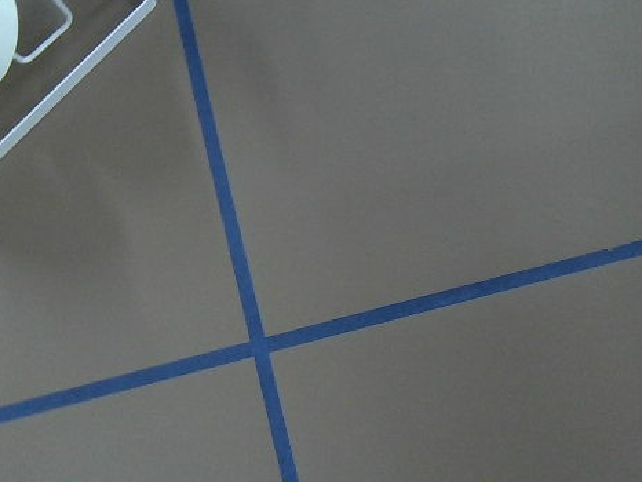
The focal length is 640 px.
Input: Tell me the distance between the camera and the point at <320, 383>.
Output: From the lens, the point at <320, 383> is about 412 millimeters away.
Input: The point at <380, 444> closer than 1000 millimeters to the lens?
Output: yes
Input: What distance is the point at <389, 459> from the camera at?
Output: The z-distance from the camera to the point at <389, 459> is 409 millimeters.
